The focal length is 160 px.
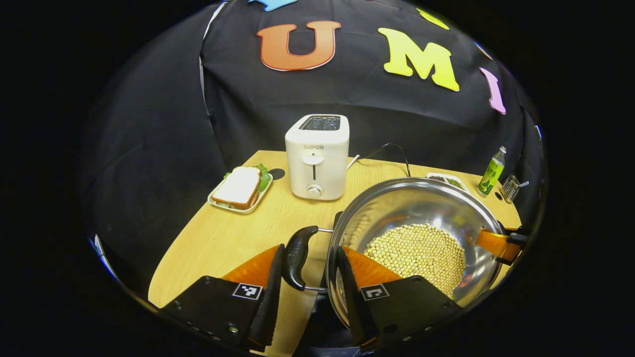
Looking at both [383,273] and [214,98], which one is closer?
[383,273]

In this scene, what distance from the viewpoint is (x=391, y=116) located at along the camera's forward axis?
18.44 inches

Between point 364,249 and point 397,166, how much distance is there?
0.37 metres

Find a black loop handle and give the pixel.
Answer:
[297, 255]

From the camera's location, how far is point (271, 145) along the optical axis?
1.891ft

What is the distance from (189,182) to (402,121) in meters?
0.85

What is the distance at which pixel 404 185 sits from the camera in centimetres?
19.9

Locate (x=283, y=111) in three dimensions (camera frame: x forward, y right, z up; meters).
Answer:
(0.494, -0.113, 0.271)

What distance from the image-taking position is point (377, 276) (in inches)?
3.13

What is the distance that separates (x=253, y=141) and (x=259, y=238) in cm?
45.9

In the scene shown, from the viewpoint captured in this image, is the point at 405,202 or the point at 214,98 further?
the point at 214,98

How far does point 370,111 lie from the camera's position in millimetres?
471

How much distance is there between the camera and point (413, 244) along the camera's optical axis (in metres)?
0.18

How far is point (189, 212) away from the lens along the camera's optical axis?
499mm

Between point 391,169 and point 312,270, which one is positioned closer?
point 312,270

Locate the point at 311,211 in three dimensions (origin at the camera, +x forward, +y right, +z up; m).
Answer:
(0.305, -0.010, -0.070)

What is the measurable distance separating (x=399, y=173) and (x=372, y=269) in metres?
0.41

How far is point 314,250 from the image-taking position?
0.23 m
